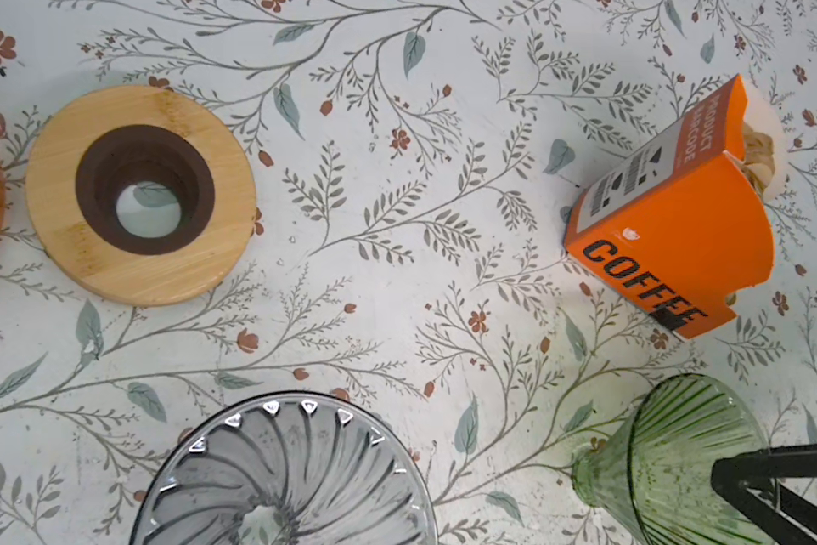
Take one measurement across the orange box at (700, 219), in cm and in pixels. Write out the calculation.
True size ≈ 9.5 cm
Edge pixels: (644, 146), (752, 285)
Size in the image = √((752 − 644)² + (285 − 146)²) = 176 px
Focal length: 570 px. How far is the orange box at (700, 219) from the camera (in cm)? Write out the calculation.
Distance from the camera = focal length × true size ÷ size in the image = 570 × 9.5 ÷ 176 = 30.8 cm
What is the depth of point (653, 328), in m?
0.389
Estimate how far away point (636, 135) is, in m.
0.421
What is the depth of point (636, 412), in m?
0.268
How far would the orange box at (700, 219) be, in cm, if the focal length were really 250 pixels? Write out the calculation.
Distance from the camera = focal length × true size ÷ size in the image = 250 × 9.5 ÷ 176 = 13.5 cm
